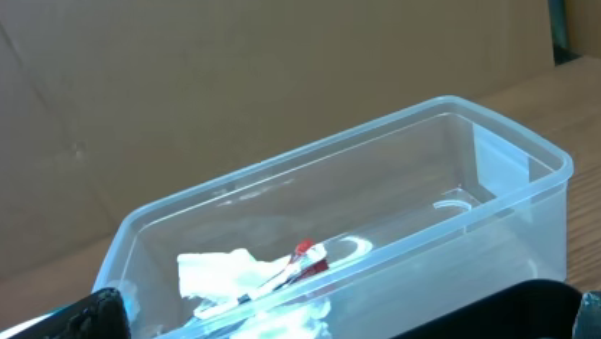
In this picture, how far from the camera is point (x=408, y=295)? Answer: 28.8cm
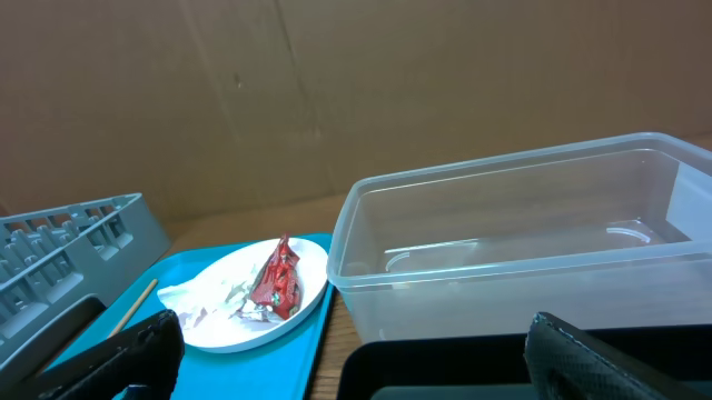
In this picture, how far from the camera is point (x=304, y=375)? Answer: 30.0cm
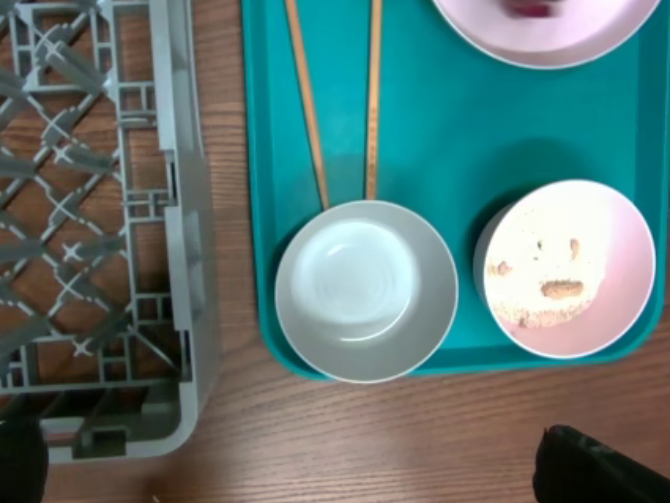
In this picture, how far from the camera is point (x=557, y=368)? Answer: 41.7cm
